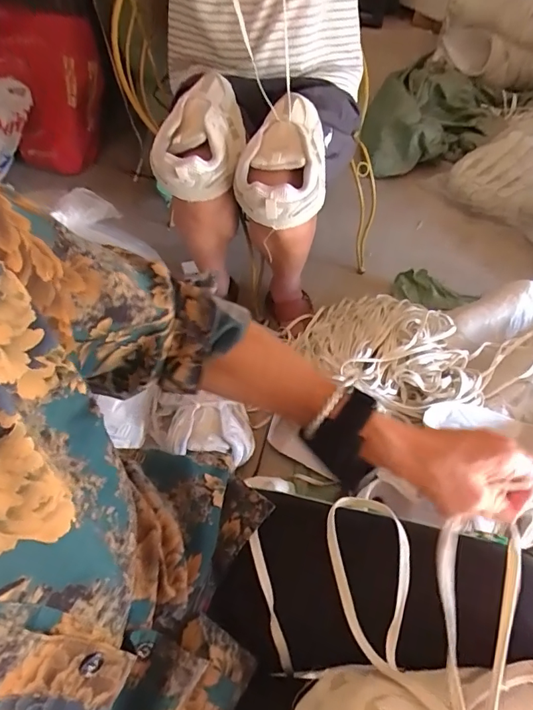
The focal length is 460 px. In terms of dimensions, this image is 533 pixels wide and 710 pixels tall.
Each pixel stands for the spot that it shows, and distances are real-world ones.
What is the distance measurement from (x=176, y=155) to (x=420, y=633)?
71.3 cm

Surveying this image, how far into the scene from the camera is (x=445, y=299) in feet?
3.773

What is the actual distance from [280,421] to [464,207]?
1.111m

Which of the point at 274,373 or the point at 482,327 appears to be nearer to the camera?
the point at 274,373

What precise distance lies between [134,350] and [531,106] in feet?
8.522

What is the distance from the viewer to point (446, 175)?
179.6cm

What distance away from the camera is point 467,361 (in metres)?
0.827

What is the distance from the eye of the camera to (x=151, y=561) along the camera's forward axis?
33.9 centimetres

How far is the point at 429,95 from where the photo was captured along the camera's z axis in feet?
7.596

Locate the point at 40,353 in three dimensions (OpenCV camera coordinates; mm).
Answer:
(-126, -1, 253)

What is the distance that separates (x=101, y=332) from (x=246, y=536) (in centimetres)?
22.3

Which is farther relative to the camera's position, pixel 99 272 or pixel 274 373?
pixel 274 373

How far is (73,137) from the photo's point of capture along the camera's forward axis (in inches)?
65.32

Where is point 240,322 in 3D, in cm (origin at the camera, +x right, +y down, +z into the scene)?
(-2.0, -2.5, 35.4)

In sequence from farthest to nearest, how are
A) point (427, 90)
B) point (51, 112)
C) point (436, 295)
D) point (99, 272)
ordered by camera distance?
point (427, 90) > point (51, 112) > point (436, 295) > point (99, 272)

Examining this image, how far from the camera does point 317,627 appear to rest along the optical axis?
628 mm

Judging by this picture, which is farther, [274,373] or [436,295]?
[436,295]

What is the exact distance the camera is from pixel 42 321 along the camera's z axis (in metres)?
0.249

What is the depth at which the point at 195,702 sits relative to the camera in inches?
12.59

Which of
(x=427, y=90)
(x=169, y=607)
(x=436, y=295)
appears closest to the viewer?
(x=169, y=607)

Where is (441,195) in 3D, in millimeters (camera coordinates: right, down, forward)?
(640, -584, 1671)

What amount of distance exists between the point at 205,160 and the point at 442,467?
592mm

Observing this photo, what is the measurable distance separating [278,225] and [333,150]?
292mm
